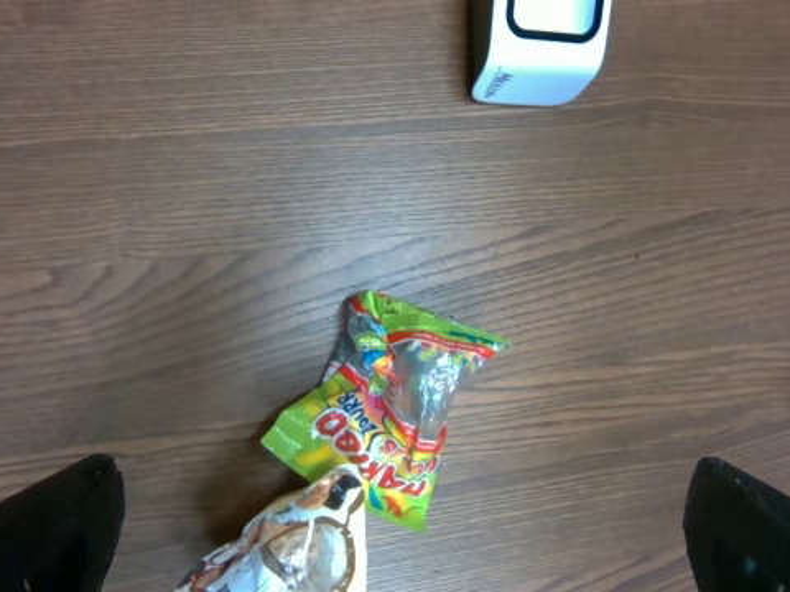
With the camera turning leftward, would whatever is at the centre of the current view leave the shot earlier or later than the white scanner?
Answer: later
Would a gripper entering from the right border of the photo reach the white scanner sooner than one entering from the left border?
Answer: yes
